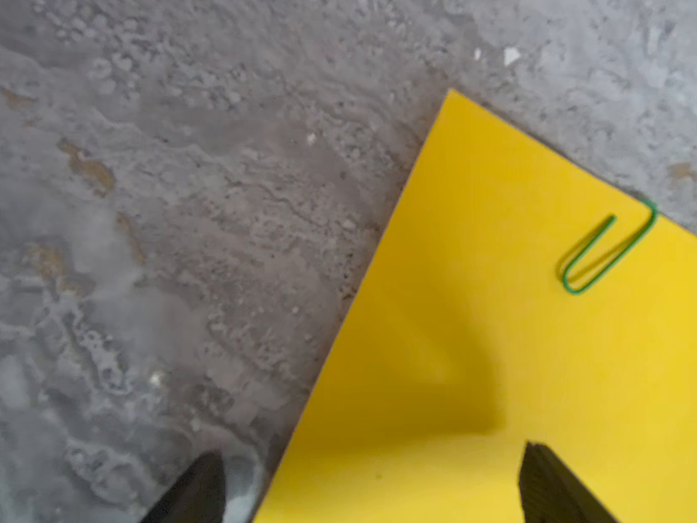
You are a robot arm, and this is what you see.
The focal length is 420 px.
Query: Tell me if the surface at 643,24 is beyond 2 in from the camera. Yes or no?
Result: yes
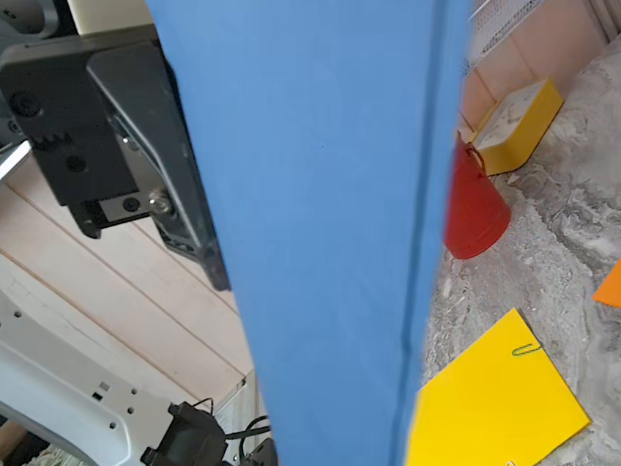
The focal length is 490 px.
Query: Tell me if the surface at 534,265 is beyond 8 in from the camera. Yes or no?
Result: yes
